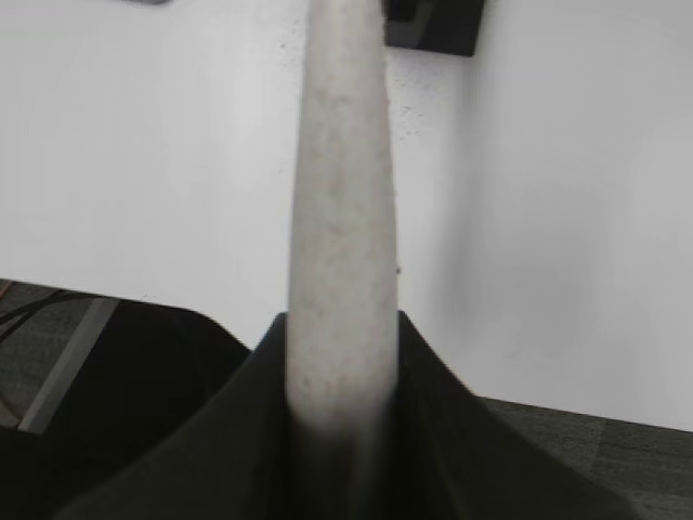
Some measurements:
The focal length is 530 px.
far object the handle near (341, 249) vs the spot at (439, 91):
the spot at (439, 91)
the spot at (80, 438) camera distance:
530 millimeters
distance camera to the spot at (143, 196):
308 millimeters
depth of the spot at (82, 75):
295 millimeters
viewer distance to the spot at (57, 159):
306 millimeters
sensor-to-spot at (42, 70) distance:
296 millimeters
the spot at (291, 60) z distance from camera:
285 millimeters
